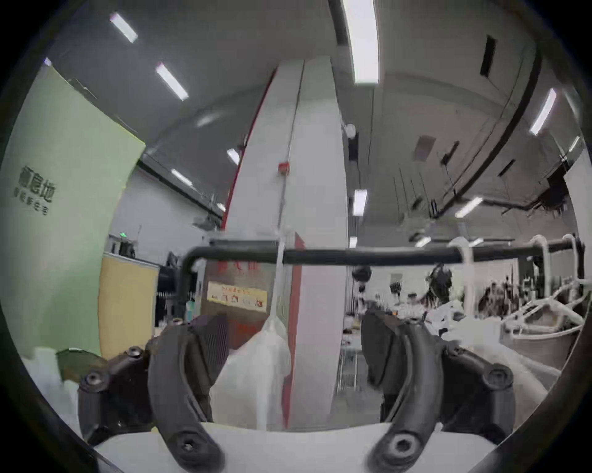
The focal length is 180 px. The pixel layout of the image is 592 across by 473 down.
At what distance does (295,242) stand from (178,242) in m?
5.563

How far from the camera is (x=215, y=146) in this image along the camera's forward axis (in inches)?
158.71

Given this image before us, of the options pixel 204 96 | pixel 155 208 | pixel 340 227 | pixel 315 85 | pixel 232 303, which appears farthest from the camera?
pixel 155 208

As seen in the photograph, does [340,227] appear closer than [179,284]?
No

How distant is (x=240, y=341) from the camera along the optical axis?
90.6 cm

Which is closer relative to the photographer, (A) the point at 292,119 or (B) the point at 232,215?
(B) the point at 232,215

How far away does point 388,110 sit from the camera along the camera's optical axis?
2.356 metres

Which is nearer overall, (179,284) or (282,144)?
(179,284)

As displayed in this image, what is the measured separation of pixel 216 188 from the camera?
5.839 metres

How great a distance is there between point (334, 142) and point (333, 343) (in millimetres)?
1635

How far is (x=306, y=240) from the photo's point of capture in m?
1.235

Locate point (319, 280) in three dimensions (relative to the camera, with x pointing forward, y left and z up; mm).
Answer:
(1123, -156, -290)

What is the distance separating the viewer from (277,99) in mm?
1983

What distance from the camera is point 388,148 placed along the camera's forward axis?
3319 mm

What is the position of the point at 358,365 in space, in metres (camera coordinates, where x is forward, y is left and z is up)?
(2.348, -1.063, -2.194)

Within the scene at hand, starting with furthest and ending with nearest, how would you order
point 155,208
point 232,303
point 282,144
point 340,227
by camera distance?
point 155,208, point 282,144, point 340,227, point 232,303

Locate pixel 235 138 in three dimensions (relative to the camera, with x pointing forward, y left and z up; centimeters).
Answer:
(384.1, 154.7, 249.9)

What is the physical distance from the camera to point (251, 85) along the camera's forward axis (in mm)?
2520

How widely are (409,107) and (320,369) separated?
3944mm

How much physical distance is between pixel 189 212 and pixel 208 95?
4.028 m

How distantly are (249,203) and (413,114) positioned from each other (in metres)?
3.418

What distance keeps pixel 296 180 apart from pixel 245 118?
3120 mm

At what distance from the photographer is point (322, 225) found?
1237mm
